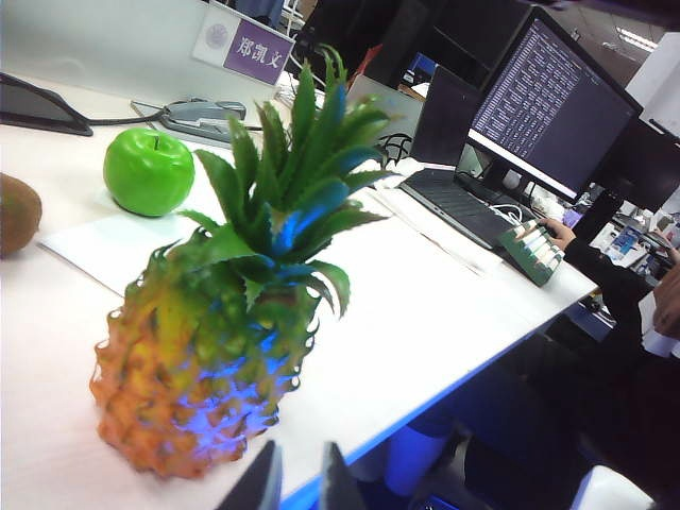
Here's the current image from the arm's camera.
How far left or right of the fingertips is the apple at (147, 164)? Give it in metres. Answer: Approximately 0.172 m to the left.
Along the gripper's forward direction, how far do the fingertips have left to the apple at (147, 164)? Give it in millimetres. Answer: Roughly 345 mm ahead of the tips.
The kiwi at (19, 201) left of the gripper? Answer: yes
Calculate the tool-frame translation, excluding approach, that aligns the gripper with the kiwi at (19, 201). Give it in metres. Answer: In the tool frame, pointing the fingers straight at the kiwi at (19, 201) calls for a shift of 0.210 m to the left and 0.044 m down.
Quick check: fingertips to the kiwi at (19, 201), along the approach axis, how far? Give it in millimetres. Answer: Around 230 mm forward.
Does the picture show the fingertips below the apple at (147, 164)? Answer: Yes.
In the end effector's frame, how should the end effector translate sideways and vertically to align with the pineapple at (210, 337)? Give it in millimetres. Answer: You'd move 53 mm to the left and 55 mm down.
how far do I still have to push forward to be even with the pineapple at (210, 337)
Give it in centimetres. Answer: Around 10.4 cm forward.
